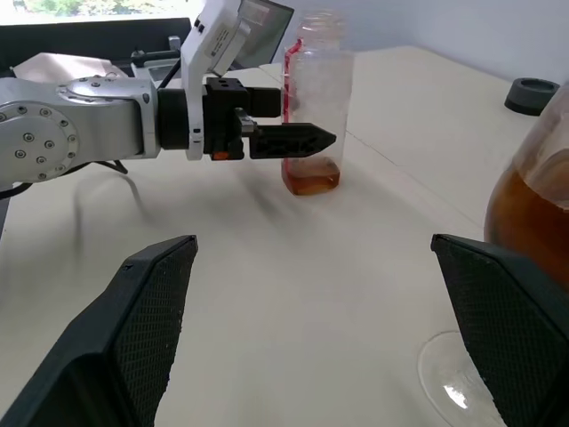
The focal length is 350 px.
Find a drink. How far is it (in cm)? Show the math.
Position in the image: (313, 175)
Opposite edges: (283, 178), (340, 173)
Apparent size = sqrt((340 - 283)^2 + (178 - 173)^2) = 57 px
Actual size ≈ 5.8 cm
Depth = focal length * actual size / apparent size = 350 * 5.8 / 57 = 35.6 cm
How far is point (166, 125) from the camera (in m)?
0.27
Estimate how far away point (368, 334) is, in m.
0.24
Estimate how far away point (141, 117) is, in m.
0.26
